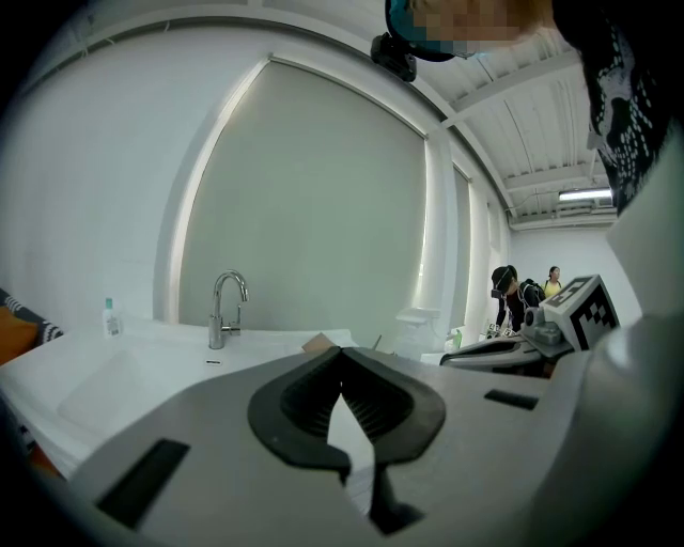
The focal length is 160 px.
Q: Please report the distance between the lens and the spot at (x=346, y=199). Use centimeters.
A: Roughly 88.2 centimeters.
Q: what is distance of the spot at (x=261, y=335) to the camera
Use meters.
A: Roughly 0.529 meters.
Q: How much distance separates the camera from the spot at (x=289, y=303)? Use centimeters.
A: Roughly 75.8 centimeters.
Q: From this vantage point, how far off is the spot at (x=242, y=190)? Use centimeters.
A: Roughly 63.7 centimeters.
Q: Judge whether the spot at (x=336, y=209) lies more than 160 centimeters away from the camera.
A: No.
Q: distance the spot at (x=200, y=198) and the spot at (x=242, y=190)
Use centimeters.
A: Roughly 19.8 centimeters.
